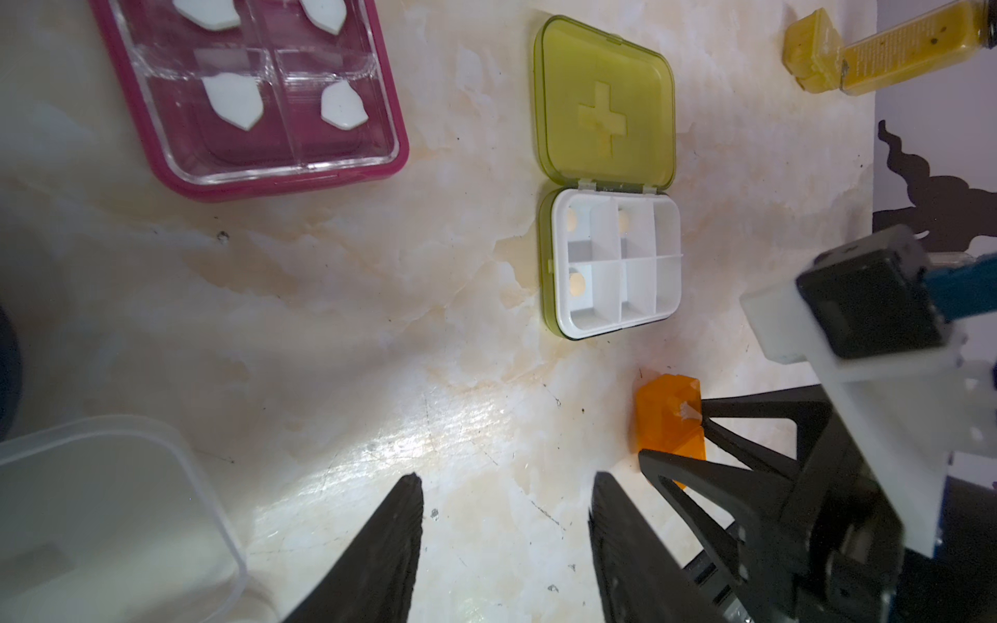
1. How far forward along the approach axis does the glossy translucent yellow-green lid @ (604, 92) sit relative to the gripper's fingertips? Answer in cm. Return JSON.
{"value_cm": 15.0}
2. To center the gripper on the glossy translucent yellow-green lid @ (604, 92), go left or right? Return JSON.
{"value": "right"}
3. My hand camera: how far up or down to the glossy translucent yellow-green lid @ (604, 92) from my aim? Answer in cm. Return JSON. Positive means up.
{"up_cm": 9.8}
